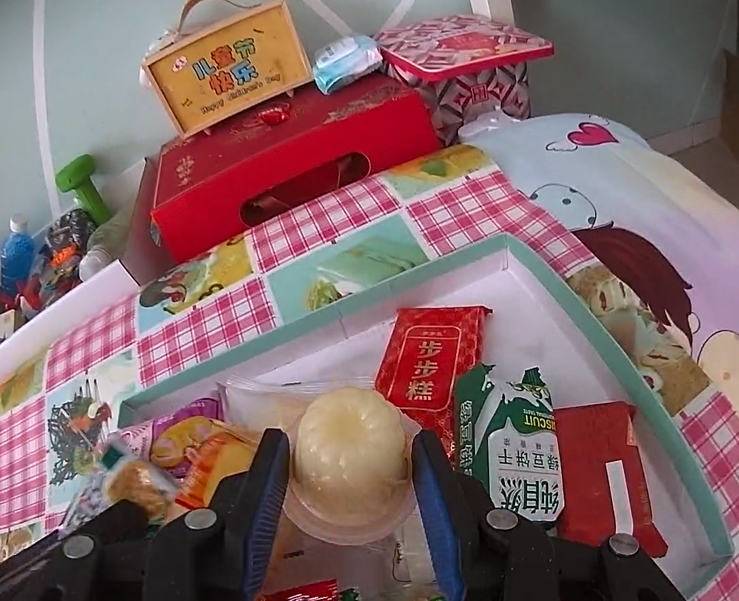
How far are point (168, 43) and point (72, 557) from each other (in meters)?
0.591

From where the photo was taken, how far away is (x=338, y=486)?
0.343 feet

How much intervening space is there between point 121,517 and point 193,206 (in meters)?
0.359

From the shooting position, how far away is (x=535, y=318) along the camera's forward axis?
0.244 metres

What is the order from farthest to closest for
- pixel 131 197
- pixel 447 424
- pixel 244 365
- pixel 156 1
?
pixel 131 197
pixel 156 1
pixel 244 365
pixel 447 424

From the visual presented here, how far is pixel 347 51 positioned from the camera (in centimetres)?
48.2

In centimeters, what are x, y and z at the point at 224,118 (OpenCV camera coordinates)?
(-19.7, -25.6, 51.7)

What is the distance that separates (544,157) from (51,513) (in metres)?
0.528

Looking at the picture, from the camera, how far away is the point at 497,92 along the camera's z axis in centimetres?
52.0

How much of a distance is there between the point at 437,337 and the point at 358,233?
12.7 centimetres

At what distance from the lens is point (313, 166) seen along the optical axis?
0.441 metres

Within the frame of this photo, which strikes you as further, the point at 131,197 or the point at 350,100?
the point at 131,197

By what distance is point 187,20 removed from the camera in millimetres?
460

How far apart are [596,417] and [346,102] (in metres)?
0.435

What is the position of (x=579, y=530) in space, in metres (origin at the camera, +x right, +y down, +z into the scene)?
(0.089, 0.093, 0.138)

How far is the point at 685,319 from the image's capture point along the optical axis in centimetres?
20.5

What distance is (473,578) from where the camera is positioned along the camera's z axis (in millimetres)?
62

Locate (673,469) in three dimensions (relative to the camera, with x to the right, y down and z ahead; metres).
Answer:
(0.146, 0.076, 0.147)

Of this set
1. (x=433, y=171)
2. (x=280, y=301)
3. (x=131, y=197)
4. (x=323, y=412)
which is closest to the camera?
(x=323, y=412)

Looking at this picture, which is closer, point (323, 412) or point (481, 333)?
point (323, 412)

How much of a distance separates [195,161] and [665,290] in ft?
1.671

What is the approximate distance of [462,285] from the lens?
27.3cm

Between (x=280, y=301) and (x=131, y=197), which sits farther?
(x=131, y=197)
